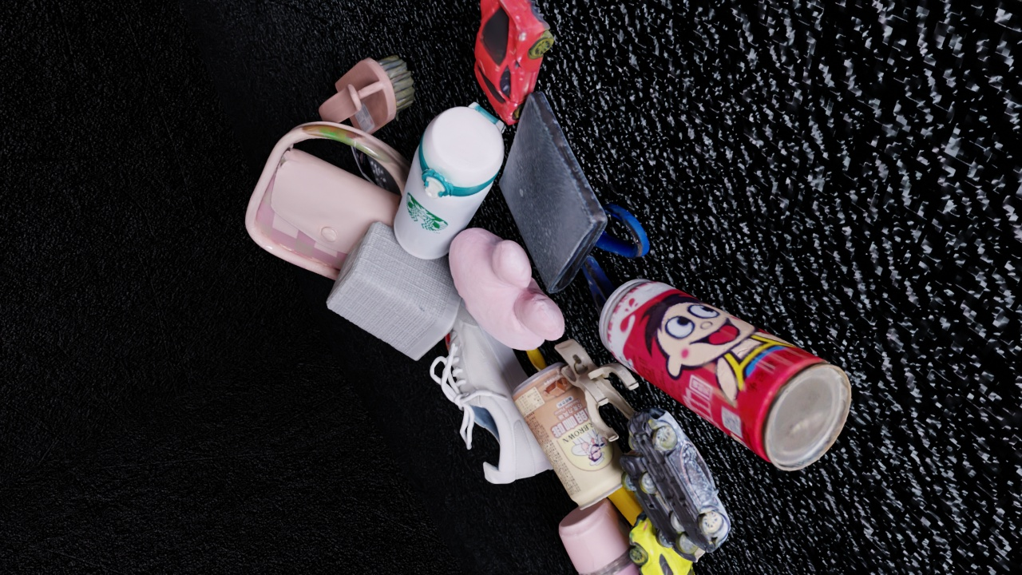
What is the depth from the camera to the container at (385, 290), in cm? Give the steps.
Edges: (345, 259), (454, 324)
True span across the view ≈ 13.2 cm
Span in pixels = √((454 - 345)² + (324 - 259)²) = 127 px
Focal length ≈ 730 px
Distance = focal length · true span / span in pixels = 730 · 13.2 / 127 = 75.9 cm
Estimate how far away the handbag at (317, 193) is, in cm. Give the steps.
Edges: (357, 129), (296, 265)
True span across the view ≈ 16.0 cm
Span in pixels = √((357 - 296)² + (265 - 129)²) = 149 px
Distance = focal length · true span / span in pixels = 730 · 16.0 / 149 = 78.4 cm
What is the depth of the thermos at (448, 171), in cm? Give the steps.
Edges: (480, 106), (414, 256)
True span across the view ≈ 13.9 cm
Span in pixels = √((480 - 414)² + (256 - 106)²) = 164 px
Distance = focal length · true span / span in pixels = 730 · 13.9 / 164 = 61.9 cm
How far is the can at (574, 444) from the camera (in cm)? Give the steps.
Edges: (535, 373), (608, 496)
True span across the view ≈ 12.4 cm
Span in pixels = √((608 - 535)² + (496 - 373)²) = 143 px
Distance = focal length · true span / span in pixels = 730 · 12.4 / 143 = 63.3 cm
